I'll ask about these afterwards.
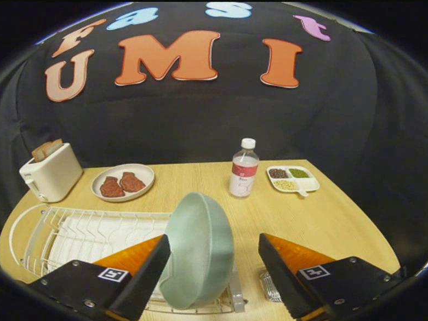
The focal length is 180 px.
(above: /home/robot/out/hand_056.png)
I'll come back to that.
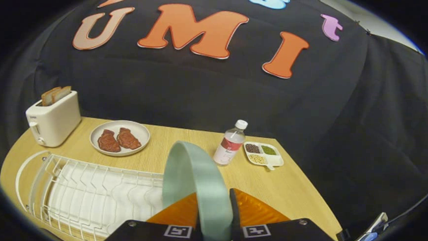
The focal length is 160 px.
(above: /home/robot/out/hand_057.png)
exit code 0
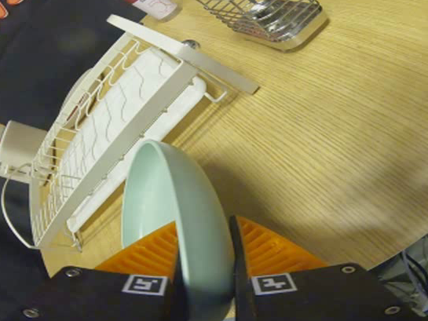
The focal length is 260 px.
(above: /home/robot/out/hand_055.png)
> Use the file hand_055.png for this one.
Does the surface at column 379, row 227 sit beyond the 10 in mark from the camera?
No.
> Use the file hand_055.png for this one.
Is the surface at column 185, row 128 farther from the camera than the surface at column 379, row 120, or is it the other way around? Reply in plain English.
It would be the surface at column 185, row 128.
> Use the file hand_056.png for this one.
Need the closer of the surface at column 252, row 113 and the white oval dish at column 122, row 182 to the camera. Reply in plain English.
The nearer one is the white oval dish at column 122, row 182.
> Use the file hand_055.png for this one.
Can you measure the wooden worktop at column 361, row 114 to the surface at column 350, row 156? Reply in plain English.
Roughly 1.6 in in a straight line.
